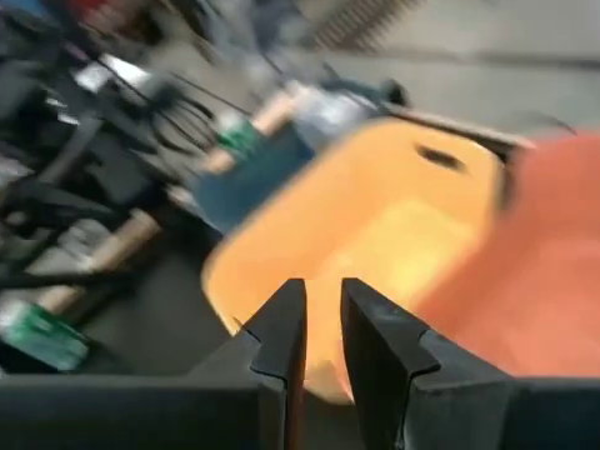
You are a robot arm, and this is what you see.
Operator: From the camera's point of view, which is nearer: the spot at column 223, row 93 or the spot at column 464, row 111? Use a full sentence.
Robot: The nearer to the camera, of the spot at column 223, row 93 and the spot at column 464, row 111, is the spot at column 464, row 111.
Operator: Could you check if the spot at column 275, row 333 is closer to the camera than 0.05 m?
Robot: no
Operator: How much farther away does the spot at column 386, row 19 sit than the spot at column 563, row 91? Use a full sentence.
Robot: Seen from the camera, the spot at column 386, row 19 lies further off than the spot at column 563, row 91 by about 1.23 m.
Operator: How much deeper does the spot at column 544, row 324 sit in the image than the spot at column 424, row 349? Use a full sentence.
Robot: The offset in depth of the spot at column 544, row 324 relative to the spot at column 424, row 349 is 0.28 m.
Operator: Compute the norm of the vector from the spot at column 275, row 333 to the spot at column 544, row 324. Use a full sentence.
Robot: The direct distance between the spot at column 275, row 333 and the spot at column 544, row 324 works out to 0.35 m.
